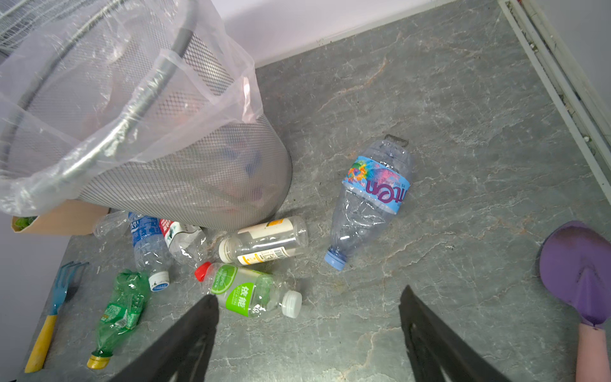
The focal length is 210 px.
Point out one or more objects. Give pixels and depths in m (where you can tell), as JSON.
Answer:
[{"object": "colourful-label bottle", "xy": [372, 198], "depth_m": 0.314}, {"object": "purple trowel", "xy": [579, 274]}]

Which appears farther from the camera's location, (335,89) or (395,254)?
(335,89)

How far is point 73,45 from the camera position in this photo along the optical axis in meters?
0.282

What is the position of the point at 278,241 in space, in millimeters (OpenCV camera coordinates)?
(-46, 82, 329)

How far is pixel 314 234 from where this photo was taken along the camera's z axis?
0.372 meters

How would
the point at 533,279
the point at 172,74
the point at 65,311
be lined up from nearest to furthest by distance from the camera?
the point at 172,74 < the point at 533,279 < the point at 65,311

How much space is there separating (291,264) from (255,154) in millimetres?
186

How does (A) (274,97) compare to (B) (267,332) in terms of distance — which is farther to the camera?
(A) (274,97)

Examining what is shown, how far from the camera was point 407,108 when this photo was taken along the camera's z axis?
1.311 ft

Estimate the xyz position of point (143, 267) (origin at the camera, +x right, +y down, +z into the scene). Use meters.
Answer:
(-0.313, 0.148, 0.404)

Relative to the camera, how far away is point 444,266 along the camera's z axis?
0.296m

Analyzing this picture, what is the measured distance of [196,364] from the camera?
8.0 centimetres

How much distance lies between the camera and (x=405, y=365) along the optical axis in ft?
0.896

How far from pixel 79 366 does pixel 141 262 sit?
0.855ft

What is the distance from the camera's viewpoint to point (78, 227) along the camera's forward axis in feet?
1.731

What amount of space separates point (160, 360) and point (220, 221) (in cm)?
29.3

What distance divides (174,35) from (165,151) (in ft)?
0.291

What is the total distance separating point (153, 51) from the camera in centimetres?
31.9
